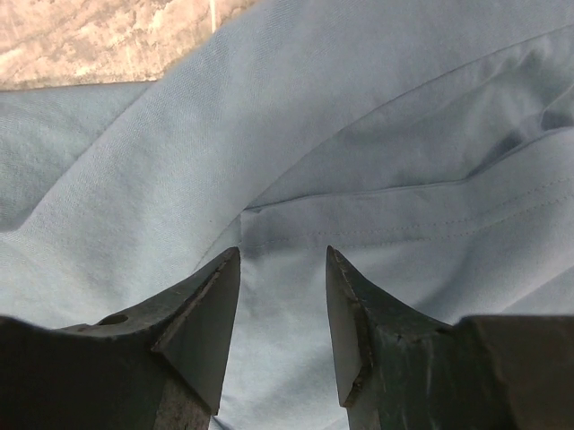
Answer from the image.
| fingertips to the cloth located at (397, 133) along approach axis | 0.047 meters. |
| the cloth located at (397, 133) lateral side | Right. |
